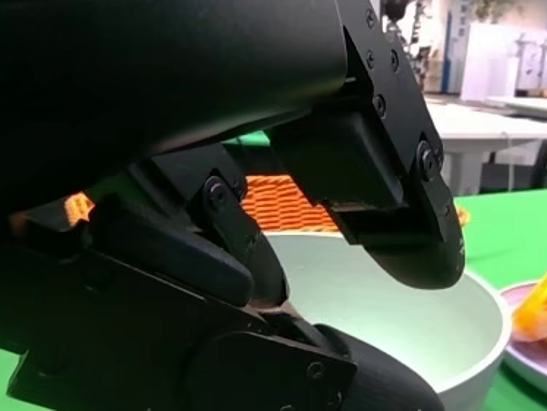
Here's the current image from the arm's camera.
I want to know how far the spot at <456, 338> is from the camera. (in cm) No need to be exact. 28 centimetres.
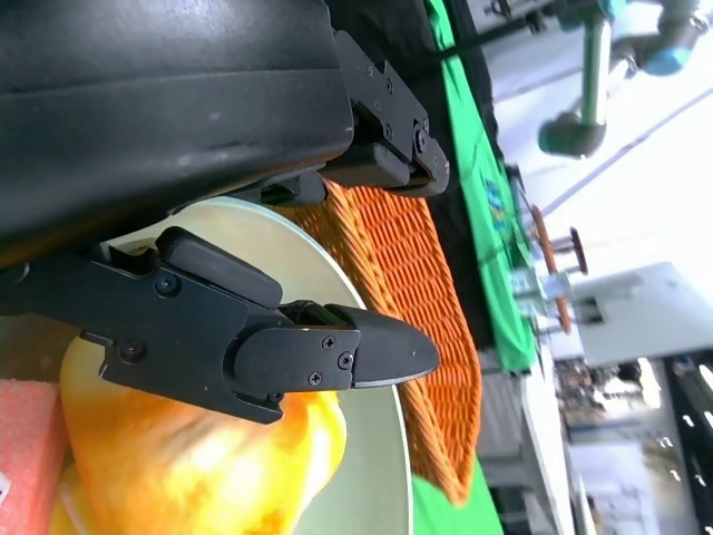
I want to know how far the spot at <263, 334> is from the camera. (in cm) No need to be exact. 10 centimetres.
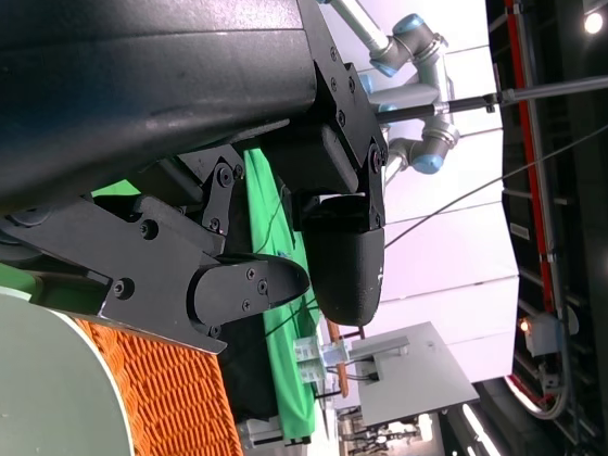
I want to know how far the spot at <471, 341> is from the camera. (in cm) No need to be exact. 224 centimetres.
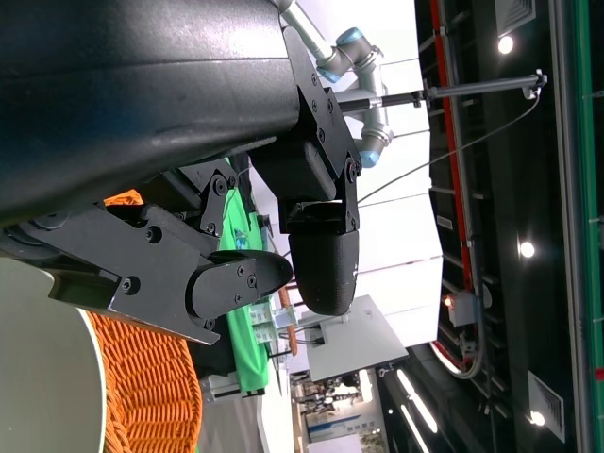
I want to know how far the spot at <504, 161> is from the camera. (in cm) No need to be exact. 313 centimetres.
